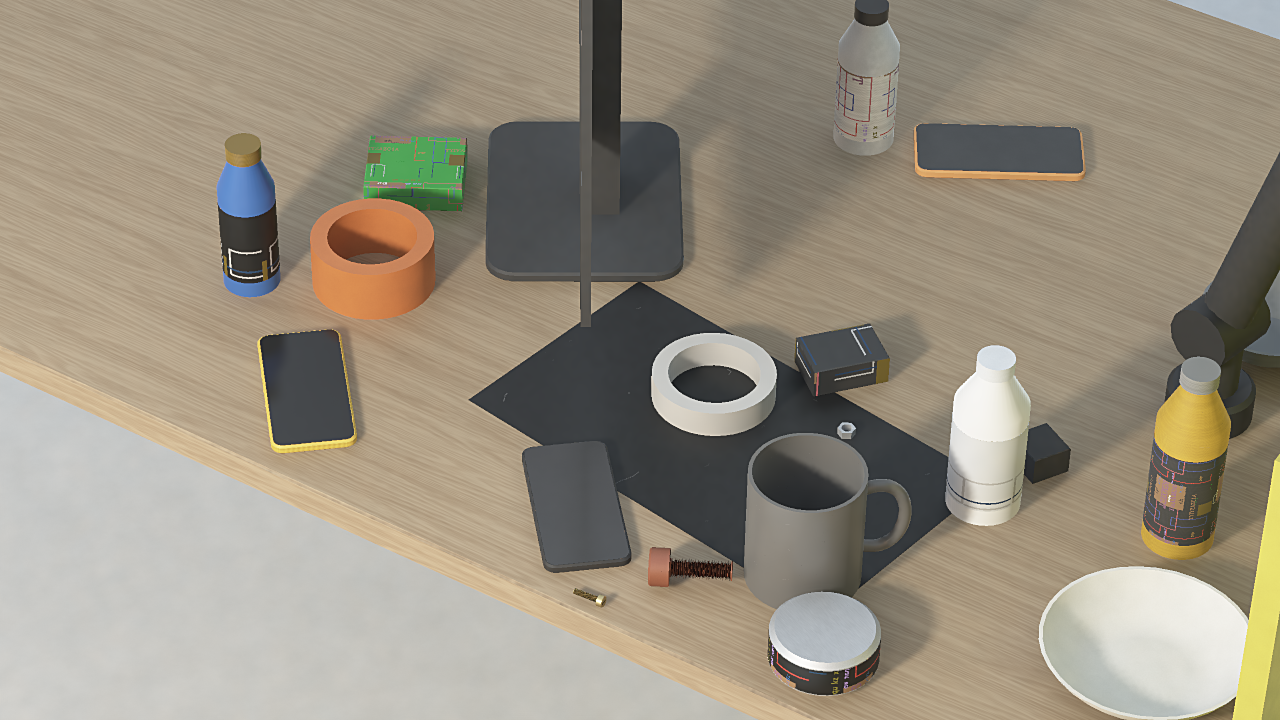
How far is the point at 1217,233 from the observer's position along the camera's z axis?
3.262 m

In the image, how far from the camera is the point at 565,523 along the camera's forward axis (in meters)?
2.954

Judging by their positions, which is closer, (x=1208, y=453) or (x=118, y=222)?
(x=1208, y=453)

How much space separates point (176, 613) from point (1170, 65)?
1.209 meters

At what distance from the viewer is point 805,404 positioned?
308.0cm

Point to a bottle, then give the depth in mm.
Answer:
(988, 441), 2913 mm

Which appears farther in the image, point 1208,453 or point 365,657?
point 365,657

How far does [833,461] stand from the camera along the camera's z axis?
2.899 meters

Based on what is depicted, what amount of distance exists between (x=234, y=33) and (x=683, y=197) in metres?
0.479

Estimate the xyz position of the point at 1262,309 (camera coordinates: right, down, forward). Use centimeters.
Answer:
(49.8, -4.0, 300.4)

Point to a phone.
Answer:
(999, 152)

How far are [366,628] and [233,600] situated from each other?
0.148 meters

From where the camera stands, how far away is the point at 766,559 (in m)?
2.869

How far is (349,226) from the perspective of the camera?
10.495 ft

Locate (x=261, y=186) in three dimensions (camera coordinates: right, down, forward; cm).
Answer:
(-31.4, -14.4, 311.5)

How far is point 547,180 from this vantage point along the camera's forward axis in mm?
3291

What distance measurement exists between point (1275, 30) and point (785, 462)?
6.723 ft

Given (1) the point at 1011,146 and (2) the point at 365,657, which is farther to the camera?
(2) the point at 365,657

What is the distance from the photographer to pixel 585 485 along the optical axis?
298.8 cm
